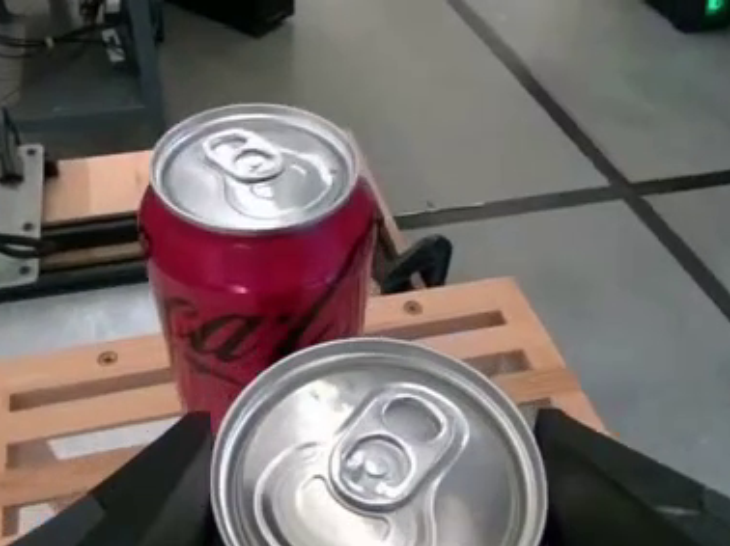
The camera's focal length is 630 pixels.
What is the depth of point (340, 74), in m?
2.199
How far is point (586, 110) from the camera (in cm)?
210.5
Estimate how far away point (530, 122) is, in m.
2.043
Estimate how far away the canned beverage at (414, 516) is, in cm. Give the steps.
Real size ≈ 4.9 cm
Edges: (215, 516), (545, 516)
Size in the image = 545 − 215 = 330 px
Depth = focal length × real size / size in the image = 630 × 4.9 / 330 = 9.4 cm
